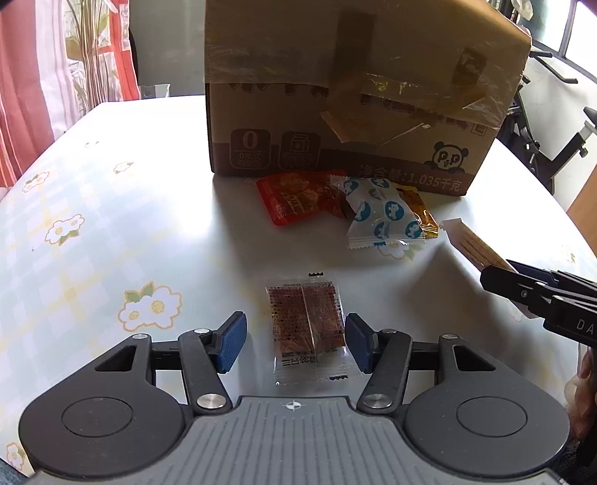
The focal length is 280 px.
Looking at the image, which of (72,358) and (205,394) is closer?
(205,394)

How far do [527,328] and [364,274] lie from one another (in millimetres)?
168

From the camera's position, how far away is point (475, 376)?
0.201ft

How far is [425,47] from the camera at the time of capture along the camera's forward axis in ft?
0.566

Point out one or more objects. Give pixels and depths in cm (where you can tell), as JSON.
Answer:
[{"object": "table", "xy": [111, 231], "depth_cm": 20.4}, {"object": "exercise bike", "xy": [564, 155]}]

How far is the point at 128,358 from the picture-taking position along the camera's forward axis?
0.259 ft

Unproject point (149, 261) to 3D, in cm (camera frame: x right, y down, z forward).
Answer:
(-11.1, 1.4, 18.9)

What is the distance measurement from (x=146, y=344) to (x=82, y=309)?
12.3 centimetres

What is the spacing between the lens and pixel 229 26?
6.31 inches

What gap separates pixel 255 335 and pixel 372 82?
0.685 ft

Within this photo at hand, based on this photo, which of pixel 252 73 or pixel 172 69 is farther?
pixel 172 69

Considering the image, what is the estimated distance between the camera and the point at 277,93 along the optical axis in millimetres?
208

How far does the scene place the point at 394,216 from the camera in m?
0.210

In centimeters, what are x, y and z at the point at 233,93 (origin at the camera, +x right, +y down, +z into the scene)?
(-5.3, -12.2, 20.4)

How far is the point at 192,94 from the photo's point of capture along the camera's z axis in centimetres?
129.9

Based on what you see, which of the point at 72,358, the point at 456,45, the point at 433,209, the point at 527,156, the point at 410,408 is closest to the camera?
the point at 410,408

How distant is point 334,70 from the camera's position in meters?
0.192

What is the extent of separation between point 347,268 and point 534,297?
0.138m
